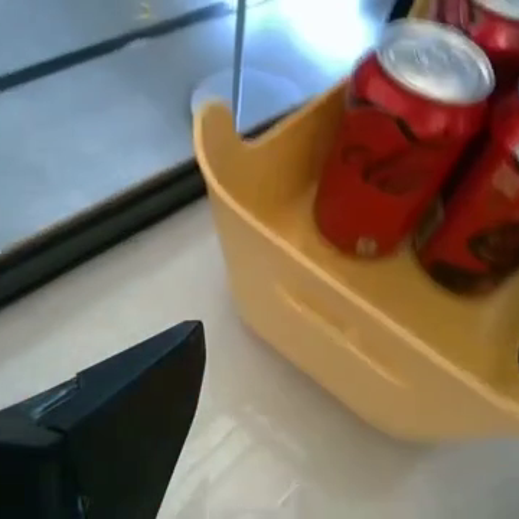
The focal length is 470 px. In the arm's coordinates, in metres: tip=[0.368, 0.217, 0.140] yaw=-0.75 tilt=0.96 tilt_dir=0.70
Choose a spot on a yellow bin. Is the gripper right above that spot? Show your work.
Yellow bin: at (405, 346)
Spot straight below the gripper: (278, 467)
Gap right in the picture ≈ 0.025 m
Gap up in the picture ≈ 0.013 m
Picture right, in the arm's axes = (cos(yaw), sin(yaw)) = (cos(-0.75), sin(-0.75)) = (0.732, -0.682)
Picture up, in the arm's axes = (-sin(yaw), cos(yaw)) = (0.682, 0.732)
Move = gap right · picture right + gap up · picture up = 0.025 · (0.732, -0.682) + 0.013 · (0.682, 0.732) = (0.027, -0.008) m
Goal = tip + move = (0.368, 0.217) + (0.027, -0.008) = (0.395, 0.209) m
Distance to move = √(0.027² + (-0.008)²) = 0.028 m
Lined up (within 0.02 m)? 0.028 ≥ 0.02, so no
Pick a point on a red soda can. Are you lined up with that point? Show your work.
Red soda can: at (421, 84)
Spot straight below the gripper: (278, 467)
Gap right in the picture ≈ 0.041 m
Gap up in the picture ≈ 0.125 m
Picture right, in the arm's axes = (cos(yaw), sin(yaw)) = (cos(-0.75), sin(-0.75)) = (0.732, -0.682)
Picture up, in the arm's axes = (-sin(yaw), cos(yaw)) = (0.682, 0.732)
Move = gap right · picture right + gap up · picture up = 0.041 · (0.732, -0.682) + 0.125 · (0.682, 0.732) = (0.115, 0.064) m
Goal = tip + move = (0.368, 0.217) + (0.115, 0.064) = (0.483, 0.281) m
Distance to move = √(0.115² + 0.064²) = 0.132 m
Lined up (within 0.02 m)? 0.132 ≥ 0.02, so no
